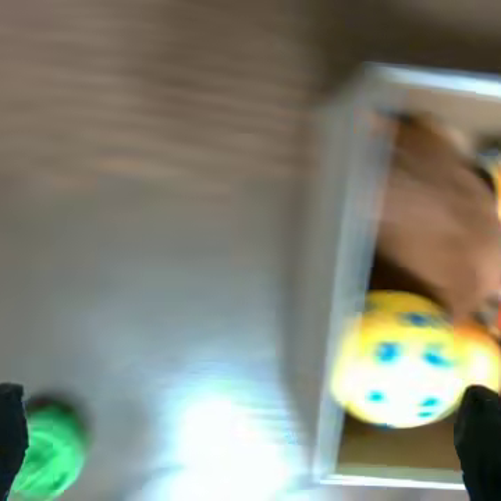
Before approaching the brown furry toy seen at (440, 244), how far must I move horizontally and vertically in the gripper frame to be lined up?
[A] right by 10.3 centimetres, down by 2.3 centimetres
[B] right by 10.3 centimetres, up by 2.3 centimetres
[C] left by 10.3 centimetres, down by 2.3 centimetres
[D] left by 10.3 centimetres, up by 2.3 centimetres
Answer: A
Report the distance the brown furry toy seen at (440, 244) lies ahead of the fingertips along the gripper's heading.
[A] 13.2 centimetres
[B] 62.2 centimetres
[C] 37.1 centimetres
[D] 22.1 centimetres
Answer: A
